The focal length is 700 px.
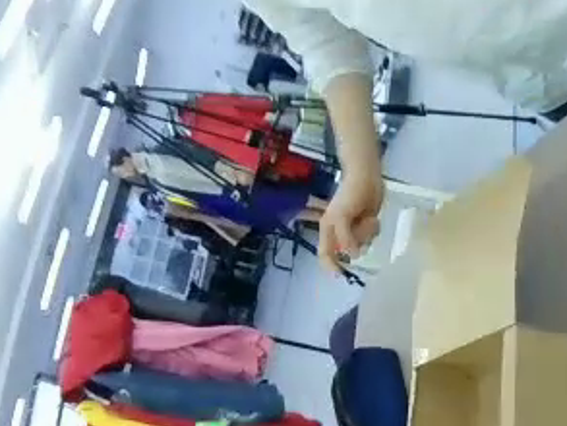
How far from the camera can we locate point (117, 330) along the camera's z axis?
7.482 feet

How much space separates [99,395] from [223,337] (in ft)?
1.575

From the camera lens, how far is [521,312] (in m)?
0.779

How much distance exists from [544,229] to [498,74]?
20.3 centimetres

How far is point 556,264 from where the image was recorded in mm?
731

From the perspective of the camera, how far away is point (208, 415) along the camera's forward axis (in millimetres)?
2155

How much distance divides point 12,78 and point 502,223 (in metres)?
4.530

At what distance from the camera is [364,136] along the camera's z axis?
0.955 m

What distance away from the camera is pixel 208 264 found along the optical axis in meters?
7.138

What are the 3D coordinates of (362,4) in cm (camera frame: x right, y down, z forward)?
(8.4, -23.3, 76.0)

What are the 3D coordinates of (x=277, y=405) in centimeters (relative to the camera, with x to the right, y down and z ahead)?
(-3.1, 61.8, 221.4)

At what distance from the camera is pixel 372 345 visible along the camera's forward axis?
4.128ft

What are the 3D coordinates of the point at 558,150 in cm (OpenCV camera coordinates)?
(32.5, -7.7, 78.9)

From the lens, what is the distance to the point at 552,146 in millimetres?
806

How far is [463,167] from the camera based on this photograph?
120.93 inches
